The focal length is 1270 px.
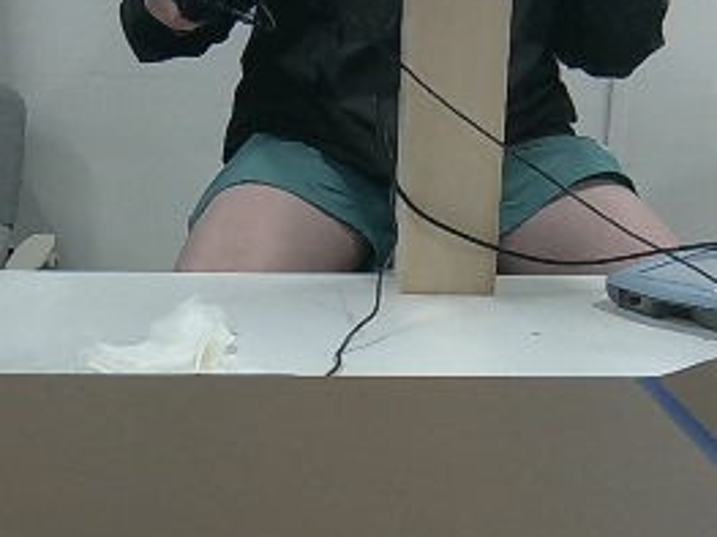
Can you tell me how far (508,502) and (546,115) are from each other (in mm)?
1187

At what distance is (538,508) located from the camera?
49.4 centimetres

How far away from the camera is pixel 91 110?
2465mm

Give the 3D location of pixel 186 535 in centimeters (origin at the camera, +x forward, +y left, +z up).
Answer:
(46.1, 6.4, -9.9)

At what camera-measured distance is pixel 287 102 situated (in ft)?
5.442

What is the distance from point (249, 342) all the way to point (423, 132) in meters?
0.292

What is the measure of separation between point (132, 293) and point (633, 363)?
19.45 inches

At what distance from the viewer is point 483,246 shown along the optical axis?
4.163 ft

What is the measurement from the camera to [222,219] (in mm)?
1472

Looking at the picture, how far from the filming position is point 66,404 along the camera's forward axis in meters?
0.602

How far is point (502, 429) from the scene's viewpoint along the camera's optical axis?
0.585m

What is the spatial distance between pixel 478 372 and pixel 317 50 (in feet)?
2.387

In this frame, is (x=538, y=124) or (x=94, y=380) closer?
(x=94, y=380)

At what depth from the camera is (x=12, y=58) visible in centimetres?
242.6

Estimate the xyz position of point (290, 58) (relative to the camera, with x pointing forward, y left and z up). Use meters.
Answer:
(1.657, 0.088, 0.268)

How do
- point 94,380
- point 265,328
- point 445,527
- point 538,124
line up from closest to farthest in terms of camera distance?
1. point 445,527
2. point 94,380
3. point 265,328
4. point 538,124

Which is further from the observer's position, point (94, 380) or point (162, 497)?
point (94, 380)

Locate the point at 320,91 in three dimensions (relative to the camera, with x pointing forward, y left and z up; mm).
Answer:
(1629, 49, 223)

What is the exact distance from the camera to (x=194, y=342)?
1013mm

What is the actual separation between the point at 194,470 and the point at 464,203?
767mm

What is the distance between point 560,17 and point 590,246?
1.099 ft

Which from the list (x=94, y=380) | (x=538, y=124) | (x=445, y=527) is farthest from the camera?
(x=538, y=124)

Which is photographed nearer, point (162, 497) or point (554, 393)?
point (162, 497)
